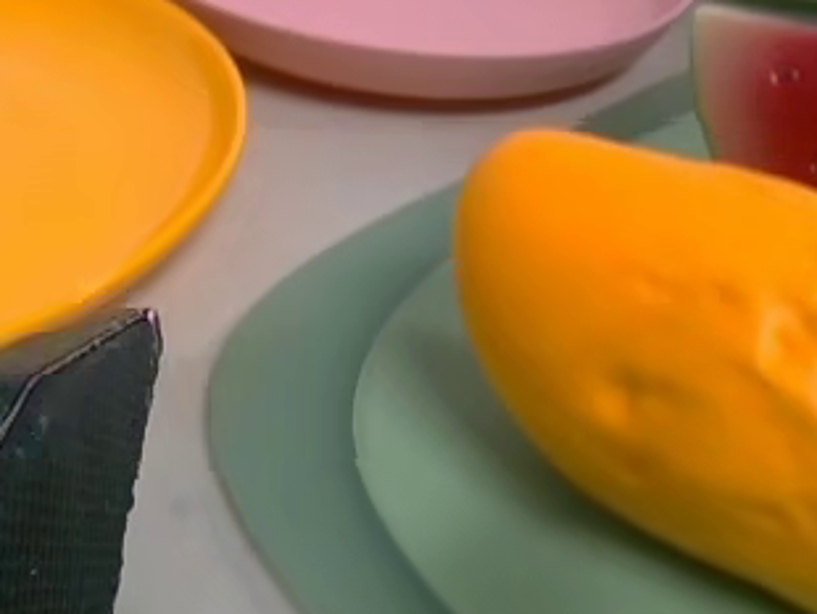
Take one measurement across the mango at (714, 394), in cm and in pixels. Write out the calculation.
True span ≈ 5.7 cm
Opposite edges: (660, 539), (793, 184)
Apparent span = √((793 - 660)² + (539 - 184)²) = 379 px
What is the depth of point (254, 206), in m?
0.241
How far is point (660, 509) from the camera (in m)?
0.149
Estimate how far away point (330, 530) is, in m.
0.165
